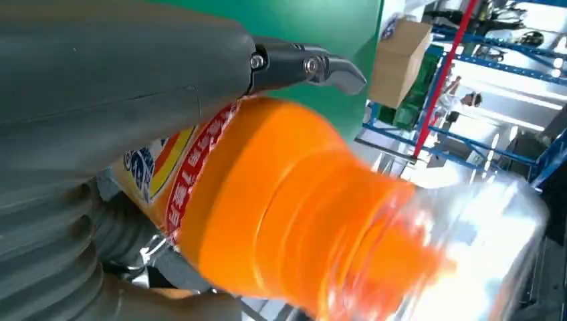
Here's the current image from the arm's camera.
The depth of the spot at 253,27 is 421 millimetres.
